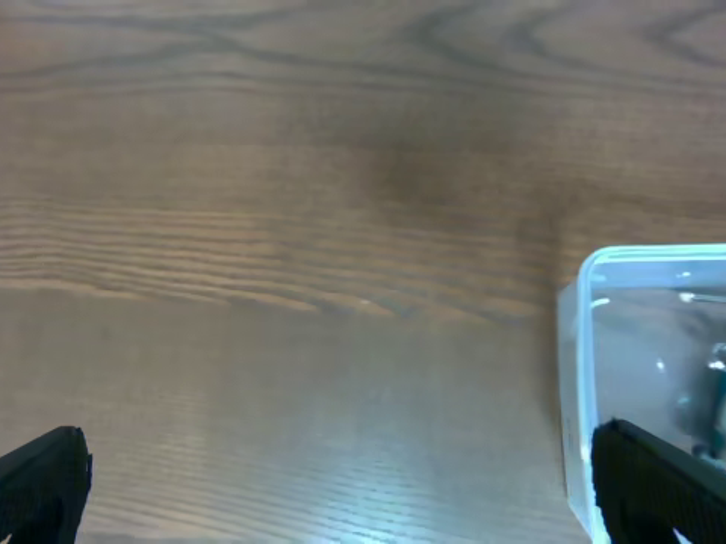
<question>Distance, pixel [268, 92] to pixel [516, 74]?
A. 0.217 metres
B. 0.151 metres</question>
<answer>A</answer>
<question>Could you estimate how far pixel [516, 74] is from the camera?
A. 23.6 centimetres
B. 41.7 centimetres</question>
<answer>B</answer>
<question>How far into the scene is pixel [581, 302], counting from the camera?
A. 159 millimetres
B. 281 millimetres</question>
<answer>B</answer>
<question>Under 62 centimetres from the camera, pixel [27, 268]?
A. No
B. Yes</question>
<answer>B</answer>
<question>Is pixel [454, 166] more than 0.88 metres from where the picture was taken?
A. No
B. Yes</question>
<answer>A</answer>
